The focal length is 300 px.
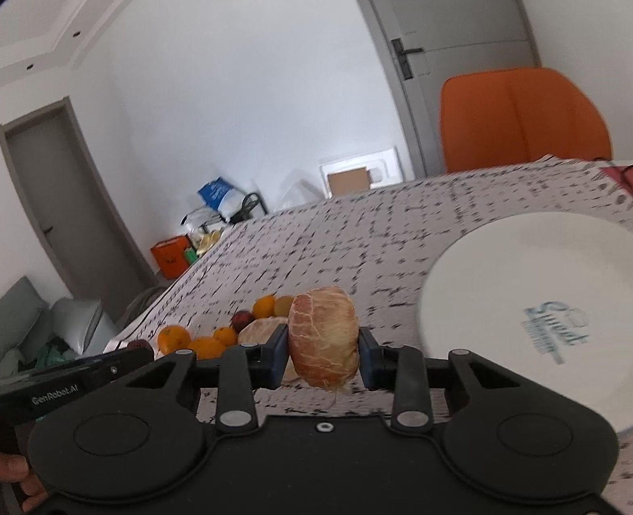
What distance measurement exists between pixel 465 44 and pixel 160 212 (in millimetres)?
2524

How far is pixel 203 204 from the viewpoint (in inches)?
85.97

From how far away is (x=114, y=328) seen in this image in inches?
52.99

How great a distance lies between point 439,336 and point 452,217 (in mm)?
211

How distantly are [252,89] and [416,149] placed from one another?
102.9 cm

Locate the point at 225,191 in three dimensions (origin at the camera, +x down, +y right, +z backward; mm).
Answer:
(-444, -613, -1940)

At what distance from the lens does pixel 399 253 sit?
30.5 cm

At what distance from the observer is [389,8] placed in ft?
3.701

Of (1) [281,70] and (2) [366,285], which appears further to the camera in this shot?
(1) [281,70]

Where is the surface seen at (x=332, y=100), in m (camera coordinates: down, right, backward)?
(-0.876, 0.082, -1.525)

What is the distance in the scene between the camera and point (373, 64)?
52.96 inches

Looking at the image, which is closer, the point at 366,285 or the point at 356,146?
the point at 366,285

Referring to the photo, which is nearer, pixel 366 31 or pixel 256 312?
pixel 256 312

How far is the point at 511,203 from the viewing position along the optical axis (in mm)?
305

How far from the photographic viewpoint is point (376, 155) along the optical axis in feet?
5.293

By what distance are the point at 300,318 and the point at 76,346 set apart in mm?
1672

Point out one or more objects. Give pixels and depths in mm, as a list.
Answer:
- white plate (530,292): 189 mm

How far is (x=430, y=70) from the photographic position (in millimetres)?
1270
